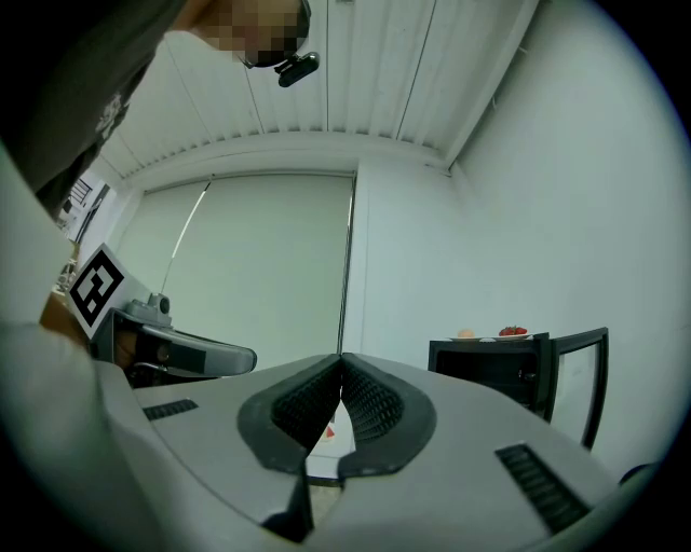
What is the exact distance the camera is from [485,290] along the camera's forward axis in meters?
1.001

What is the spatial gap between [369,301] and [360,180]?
3.383 feet

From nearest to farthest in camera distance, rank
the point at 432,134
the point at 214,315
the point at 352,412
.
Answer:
the point at 352,412, the point at 214,315, the point at 432,134

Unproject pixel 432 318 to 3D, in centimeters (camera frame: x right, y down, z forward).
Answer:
(55.7, 28.7, 94.1)

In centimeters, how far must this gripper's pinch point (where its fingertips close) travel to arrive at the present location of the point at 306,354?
110.4

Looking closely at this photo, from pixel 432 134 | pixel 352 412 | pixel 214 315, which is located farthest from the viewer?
pixel 432 134

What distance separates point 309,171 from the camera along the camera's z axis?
5.326 ft

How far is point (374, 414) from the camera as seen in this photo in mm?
65

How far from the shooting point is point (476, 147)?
104.2cm

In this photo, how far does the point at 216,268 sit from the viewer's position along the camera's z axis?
48.05 inches

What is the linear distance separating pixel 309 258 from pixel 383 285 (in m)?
0.627

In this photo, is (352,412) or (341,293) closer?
(352,412)

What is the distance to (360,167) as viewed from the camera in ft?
4.502

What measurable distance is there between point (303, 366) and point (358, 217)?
3.901ft

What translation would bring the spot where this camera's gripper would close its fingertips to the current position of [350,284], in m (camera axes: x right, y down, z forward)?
(0.046, 0.014, 0.891)

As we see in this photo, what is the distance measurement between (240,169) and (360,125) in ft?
4.671

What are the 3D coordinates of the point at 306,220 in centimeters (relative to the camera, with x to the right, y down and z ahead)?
(-33.7, -47.2, 141.0)

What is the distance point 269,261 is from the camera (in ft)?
4.152

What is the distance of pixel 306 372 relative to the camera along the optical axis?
77 mm

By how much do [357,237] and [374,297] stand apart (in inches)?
16.50

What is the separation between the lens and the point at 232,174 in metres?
1.576

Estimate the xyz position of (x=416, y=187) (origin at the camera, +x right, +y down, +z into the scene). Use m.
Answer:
(0.661, -0.789, 1.331)

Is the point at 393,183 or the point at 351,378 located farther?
the point at 393,183

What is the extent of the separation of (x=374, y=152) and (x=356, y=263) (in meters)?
1.247

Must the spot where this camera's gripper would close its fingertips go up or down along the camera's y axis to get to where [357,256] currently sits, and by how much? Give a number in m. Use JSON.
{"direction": "up", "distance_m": 0.165}

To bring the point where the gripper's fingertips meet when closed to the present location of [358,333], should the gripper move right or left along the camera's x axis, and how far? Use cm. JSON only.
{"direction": "right", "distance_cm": 9.3}

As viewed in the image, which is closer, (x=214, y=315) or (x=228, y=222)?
(x=214, y=315)
